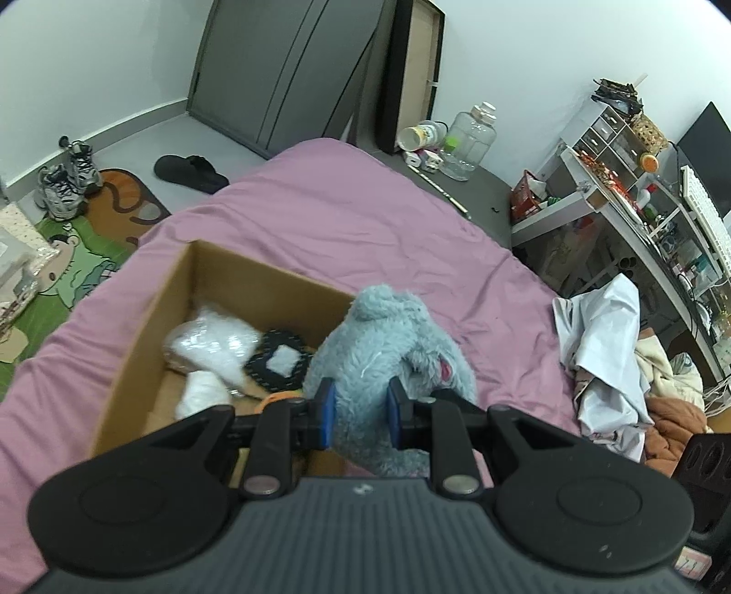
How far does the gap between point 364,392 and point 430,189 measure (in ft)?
2.179

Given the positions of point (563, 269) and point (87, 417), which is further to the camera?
point (563, 269)

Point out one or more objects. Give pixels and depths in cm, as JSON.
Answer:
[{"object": "pink bedsheet", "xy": [347, 220], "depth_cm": 47.6}, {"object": "open cardboard box", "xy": [151, 320], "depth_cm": 20.5}, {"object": "fluffy blue-grey plush toy", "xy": [389, 347], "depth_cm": 15.1}, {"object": "cluttered desk", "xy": [640, 197], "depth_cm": 72.0}, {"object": "slipper", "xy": [190, 172], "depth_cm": 96.3}]

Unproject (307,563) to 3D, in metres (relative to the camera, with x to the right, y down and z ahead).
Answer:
(-0.008, 0.040, 0.041)

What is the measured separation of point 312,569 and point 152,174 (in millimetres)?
1267

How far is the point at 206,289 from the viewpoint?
0.285 m

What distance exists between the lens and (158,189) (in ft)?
3.075

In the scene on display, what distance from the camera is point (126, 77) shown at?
803 mm

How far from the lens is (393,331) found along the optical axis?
0.517 feet

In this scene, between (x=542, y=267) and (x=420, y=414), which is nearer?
(x=420, y=414)

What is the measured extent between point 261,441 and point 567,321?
0.641m

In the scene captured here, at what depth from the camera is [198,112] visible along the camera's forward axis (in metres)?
1.230

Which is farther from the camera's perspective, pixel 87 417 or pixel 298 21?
pixel 298 21

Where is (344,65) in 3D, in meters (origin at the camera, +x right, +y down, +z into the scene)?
(-0.057, -0.807, 0.942)

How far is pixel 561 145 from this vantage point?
2.617 feet

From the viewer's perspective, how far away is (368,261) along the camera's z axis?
45.3 cm

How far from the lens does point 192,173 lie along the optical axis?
3.175ft

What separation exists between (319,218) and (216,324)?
0.236m
